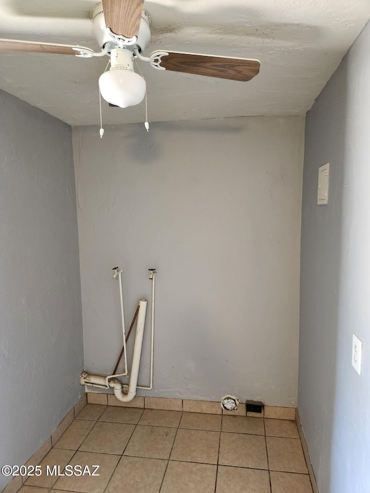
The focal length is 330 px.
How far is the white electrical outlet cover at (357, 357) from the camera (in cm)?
110.4
